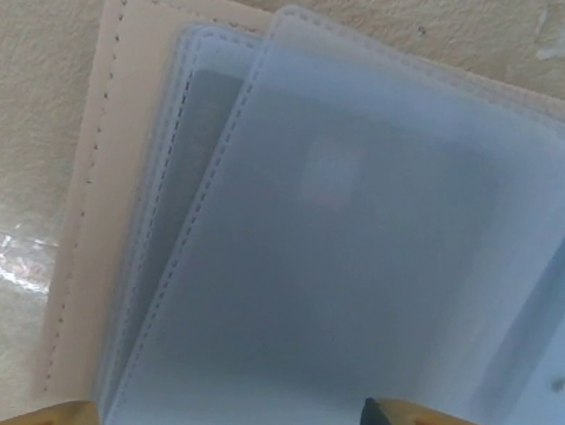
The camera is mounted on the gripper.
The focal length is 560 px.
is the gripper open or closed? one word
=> open
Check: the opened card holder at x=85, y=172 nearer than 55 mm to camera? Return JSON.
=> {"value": false}
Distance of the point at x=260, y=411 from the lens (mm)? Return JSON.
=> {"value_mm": 107}
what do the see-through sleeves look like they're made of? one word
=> plastic
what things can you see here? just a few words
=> an open card holder with clear sleeves, gripper tips
